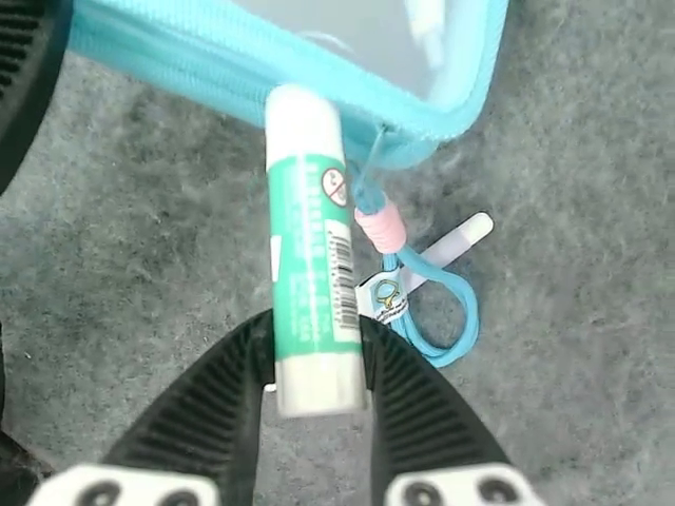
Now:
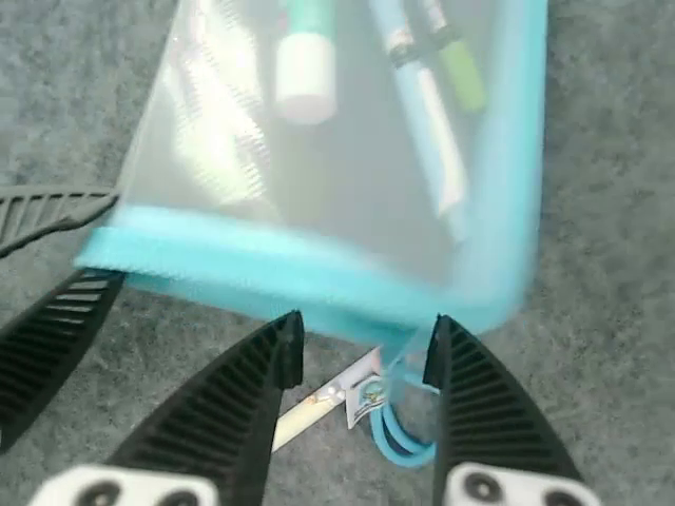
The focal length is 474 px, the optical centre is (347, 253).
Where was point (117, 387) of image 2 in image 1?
[162, 299]
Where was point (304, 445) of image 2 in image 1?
hidden
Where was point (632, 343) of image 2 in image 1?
out of view
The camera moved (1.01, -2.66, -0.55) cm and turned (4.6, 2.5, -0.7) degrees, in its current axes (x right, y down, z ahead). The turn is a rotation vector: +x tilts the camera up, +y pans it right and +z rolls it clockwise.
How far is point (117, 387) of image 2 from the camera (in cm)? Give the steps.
Match in image 1: (162, 299)
Lens distortion: small
Corrected for the turn = (162, 299) rotated by (-4.6, -2.5, 0.7) degrees = (135, 337)
Parallax in y = 337 − 387 = -50 px
Pixels from centre = 337 − 253 = 84 px
Depth = (focal length × move down − pixels from centre × move ahead) ÷ parallax = (474 × (-2.66) − 84 × (-0.55)) ÷ (-50) = (-1260.84 − (-46.2)) ÷ (-50) = -1214.64 ÷ (-50) = 24.3 cm
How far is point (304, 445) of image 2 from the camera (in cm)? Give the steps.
Match in image 1: hidden, so can't triangulate
Depth ≈ 25.3 cm
